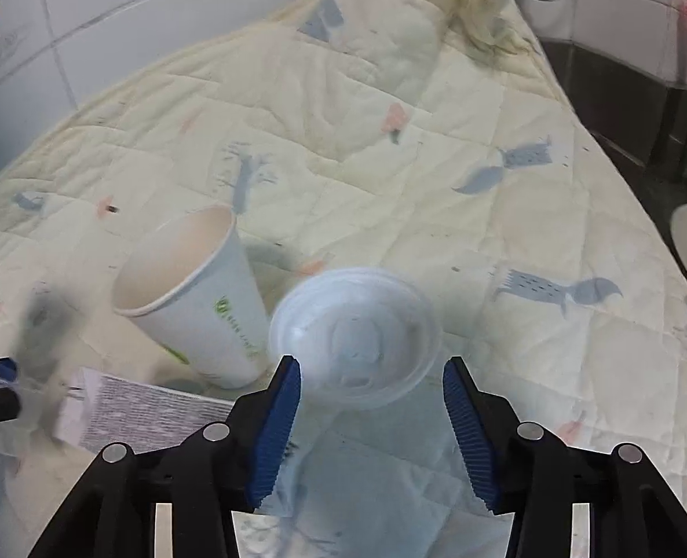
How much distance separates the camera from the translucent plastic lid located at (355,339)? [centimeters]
approx. 21.0 cm
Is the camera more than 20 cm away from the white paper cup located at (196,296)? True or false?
false
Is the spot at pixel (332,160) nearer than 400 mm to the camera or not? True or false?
true
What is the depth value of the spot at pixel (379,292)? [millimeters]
approx. 228 mm
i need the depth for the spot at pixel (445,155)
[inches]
approx. 10.5 in
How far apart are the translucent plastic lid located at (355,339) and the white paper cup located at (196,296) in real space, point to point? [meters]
approx. 0.102 m
